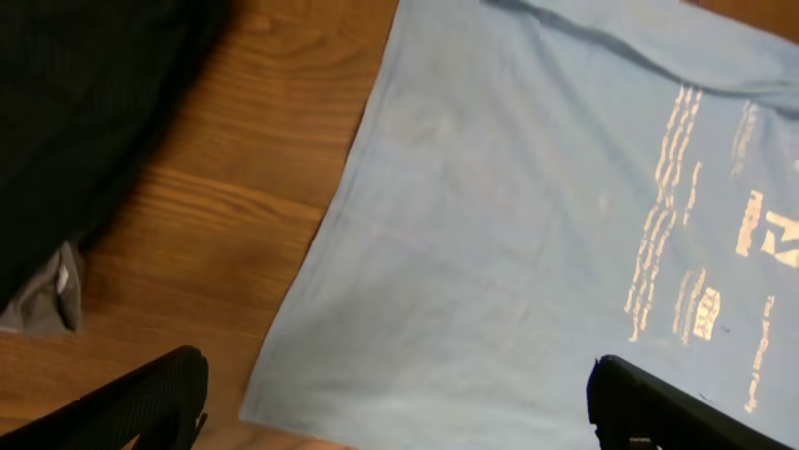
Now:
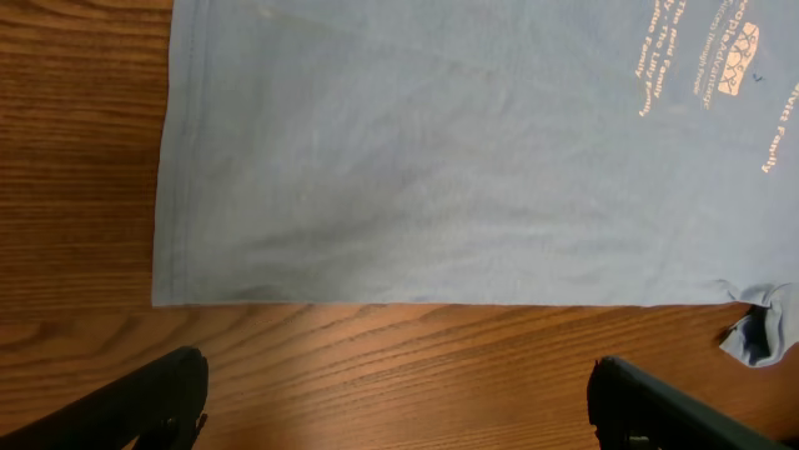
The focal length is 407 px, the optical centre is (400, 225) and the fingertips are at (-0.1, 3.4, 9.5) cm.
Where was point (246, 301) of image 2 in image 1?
[303, 431]
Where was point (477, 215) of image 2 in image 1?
[494, 398]
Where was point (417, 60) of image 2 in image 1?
[464, 275]
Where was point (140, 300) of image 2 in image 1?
[227, 411]
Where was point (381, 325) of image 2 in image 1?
out of view
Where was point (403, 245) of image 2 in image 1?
[432, 411]
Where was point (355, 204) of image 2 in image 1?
[402, 370]
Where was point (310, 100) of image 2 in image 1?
[387, 290]
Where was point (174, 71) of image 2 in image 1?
[309, 256]
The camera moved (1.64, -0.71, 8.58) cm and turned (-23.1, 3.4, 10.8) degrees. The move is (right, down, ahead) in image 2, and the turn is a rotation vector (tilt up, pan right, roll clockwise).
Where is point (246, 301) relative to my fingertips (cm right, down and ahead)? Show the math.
In image 1: (303, 431)
Lens distortion: small
Without the rotation = (303, 431) rotated by (23.1, -3.4, -10.8) degrees = (311, 268)
Disparity in x = 311 − 246 = 65 px
Pixels from centre = 311 − 400 = -89 px
Depth = (focal length × move right − pixels from centre × move ahead) ÷ disparity = (407 × 1.64 − (-89) × 8.58) ÷ 65 = (667.48 − (-763.62)) ÷ 65 = 1431.1 ÷ 65 = 22.0 cm
Right of the camera = (x − centre x) × depth ÷ focal length = (246 − 400) × 22.0 ÷ 407 = -8.3 cm
Down from the camera = (y − centre y) × depth ÷ focal length = (301 − 225) × 22.0 ÷ 407 = 4.1 cm
From the fingertips = (right, down, depth) − fingertips = (-8.3, 4.1, 22.0) − (-0.1, 3.4, 9.5) = (-8.2, 0.7, 12.5) cm
Is that point where the fingertips would close? no
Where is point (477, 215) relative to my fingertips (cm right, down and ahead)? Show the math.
In image 1: (494, 398)
Lens distortion: small
Without the rotation = (494, 398) rotated by (23.1, -3.4, -10.8) degrees = (476, 208)
Disparity in y = 208 − 215 = -7 px, too small to triangulate
Depth by eye ≈ 24.5 cm
Right of the camera = (x − centre x) × depth ÷ focal length = (477 − 400) × 24.5 ÷ 407 = 4.6 cm
Down from the camera = (y − centre y) × depth ÷ focal length = (215 − 225) × 24.5 ÷ 407 = -0.6 cm
From the fingertips = (right, down, depth) − fingertips = (4.6, -0.6, 24.5) − (-0.1, 3.4, 9.5) = (4.7, -4.0, 15.0) cm
Is that point where the fingertips would close? no
